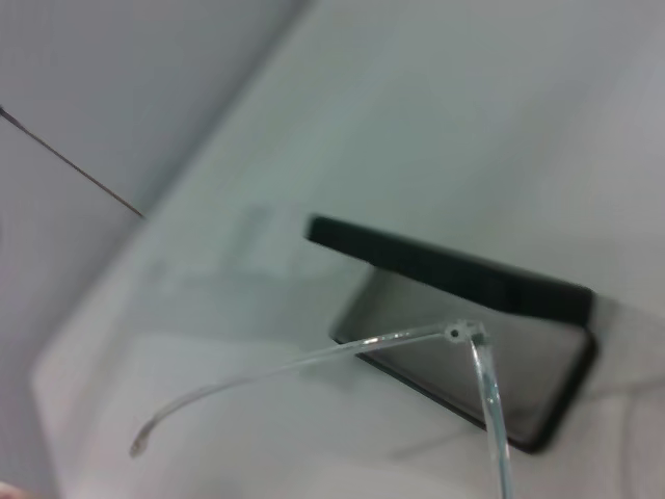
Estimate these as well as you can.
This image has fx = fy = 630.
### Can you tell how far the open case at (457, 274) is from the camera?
28.7 centimeters

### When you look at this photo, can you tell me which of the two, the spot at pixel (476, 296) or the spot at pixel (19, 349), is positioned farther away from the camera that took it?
the spot at pixel (19, 349)

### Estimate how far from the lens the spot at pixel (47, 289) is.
75.9 centimeters

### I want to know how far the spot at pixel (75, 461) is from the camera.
55.3 centimeters

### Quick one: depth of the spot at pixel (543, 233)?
36.8 centimeters

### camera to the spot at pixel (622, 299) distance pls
31.3 centimeters

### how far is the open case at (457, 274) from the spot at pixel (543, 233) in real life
10.6 centimeters

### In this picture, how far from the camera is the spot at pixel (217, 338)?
52.2 centimeters

